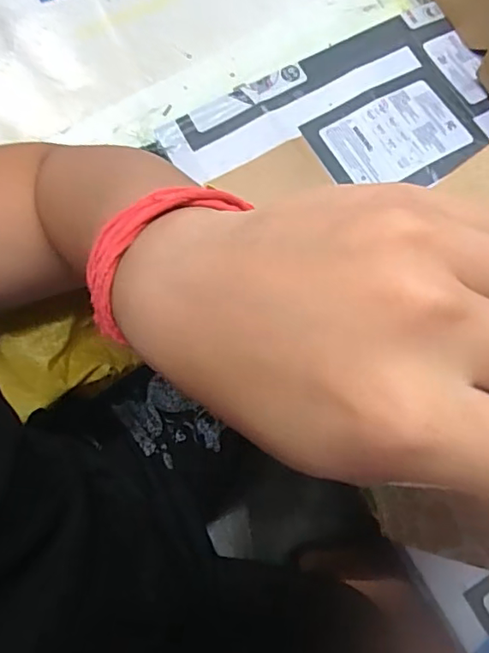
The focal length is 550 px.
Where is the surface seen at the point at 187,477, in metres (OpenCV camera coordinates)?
(-0.061, 0.167, 0.618)

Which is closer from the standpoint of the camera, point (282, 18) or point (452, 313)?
point (452, 313)

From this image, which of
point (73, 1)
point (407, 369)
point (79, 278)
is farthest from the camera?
point (73, 1)

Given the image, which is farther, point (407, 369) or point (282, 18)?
point (282, 18)

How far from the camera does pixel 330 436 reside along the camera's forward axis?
4.69 inches

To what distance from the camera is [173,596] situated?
51.9cm

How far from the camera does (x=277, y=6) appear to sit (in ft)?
1.987

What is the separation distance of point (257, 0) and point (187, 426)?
501 mm

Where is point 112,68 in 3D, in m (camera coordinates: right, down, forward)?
(-0.142, -0.280, 0.585)

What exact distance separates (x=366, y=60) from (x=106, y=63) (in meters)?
0.280

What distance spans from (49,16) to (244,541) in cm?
69.8

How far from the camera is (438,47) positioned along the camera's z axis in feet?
1.856

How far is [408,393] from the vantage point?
0.109 meters

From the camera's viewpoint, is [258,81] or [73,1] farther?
[73,1]

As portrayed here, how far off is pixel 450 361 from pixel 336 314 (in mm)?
25

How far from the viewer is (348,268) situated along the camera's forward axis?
121mm

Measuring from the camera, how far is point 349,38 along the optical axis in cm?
56.7

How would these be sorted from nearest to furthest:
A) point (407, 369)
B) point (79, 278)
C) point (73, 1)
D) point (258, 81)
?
point (407, 369) → point (79, 278) → point (258, 81) → point (73, 1)

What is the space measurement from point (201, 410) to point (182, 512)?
0.388ft

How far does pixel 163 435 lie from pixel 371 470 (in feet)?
1.745

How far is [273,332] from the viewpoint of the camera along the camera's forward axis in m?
0.127

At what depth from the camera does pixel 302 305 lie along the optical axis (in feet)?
0.404

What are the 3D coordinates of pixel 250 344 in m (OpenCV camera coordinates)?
(0.002, 0.004, 0.132)
